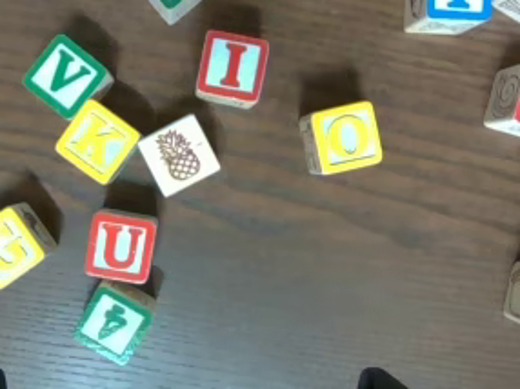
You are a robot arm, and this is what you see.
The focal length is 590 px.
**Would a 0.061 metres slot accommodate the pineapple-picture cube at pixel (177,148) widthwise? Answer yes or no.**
Yes

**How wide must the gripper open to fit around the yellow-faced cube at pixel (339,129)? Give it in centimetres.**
3.3 centimetres

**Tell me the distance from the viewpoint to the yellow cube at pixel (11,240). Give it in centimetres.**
28.1 centimetres from the camera.

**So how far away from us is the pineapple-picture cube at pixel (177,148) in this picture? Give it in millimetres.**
278 millimetres from the camera.

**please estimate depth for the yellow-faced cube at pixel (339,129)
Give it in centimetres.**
Its depth is about 27.7 centimetres.

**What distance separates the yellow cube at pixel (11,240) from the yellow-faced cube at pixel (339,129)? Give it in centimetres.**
I get 16.3 centimetres.

